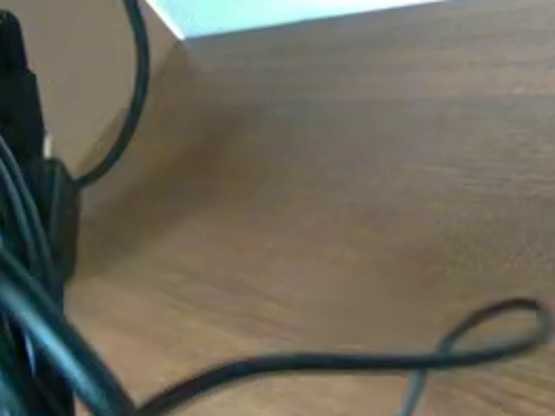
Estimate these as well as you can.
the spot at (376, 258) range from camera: 55.7 cm
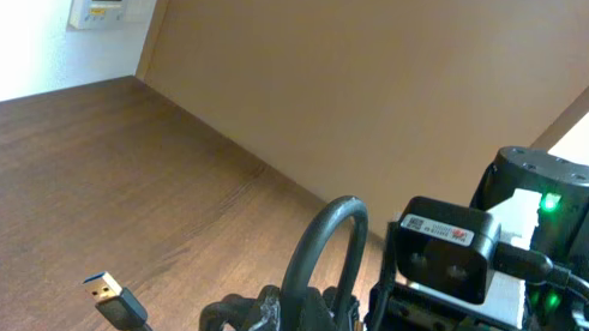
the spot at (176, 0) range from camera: 88.9 cm
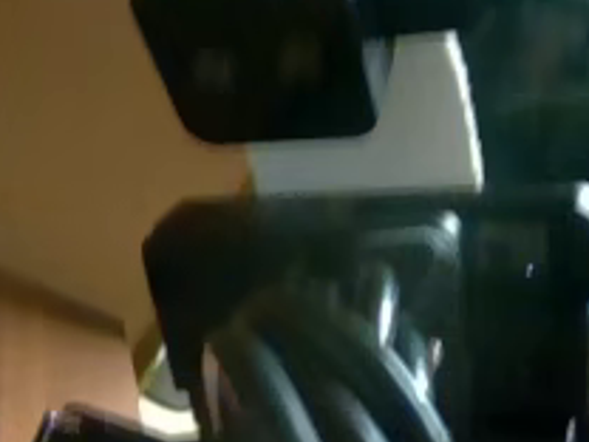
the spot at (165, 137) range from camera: 86.0 cm
